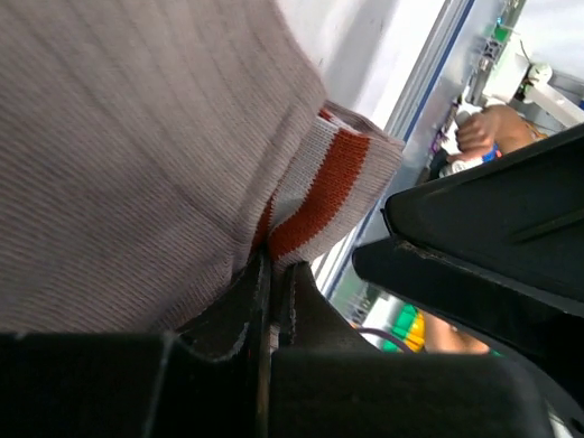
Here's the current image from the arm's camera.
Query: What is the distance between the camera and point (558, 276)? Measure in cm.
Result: 11.9 cm.
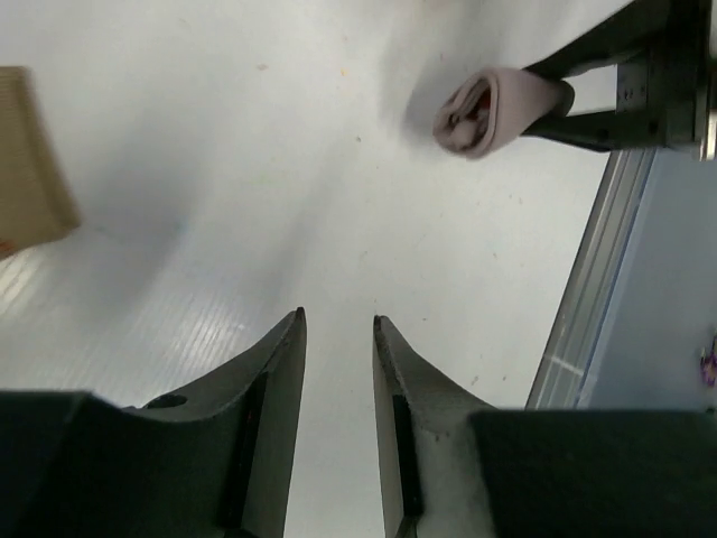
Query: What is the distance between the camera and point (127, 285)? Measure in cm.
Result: 22.0 cm.
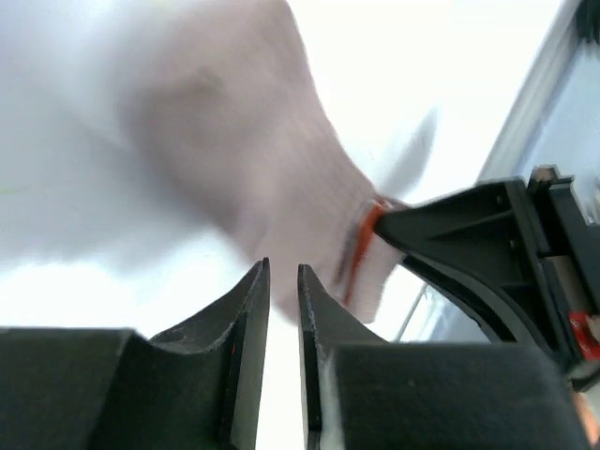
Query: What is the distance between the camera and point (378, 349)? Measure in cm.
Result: 3.4 cm.
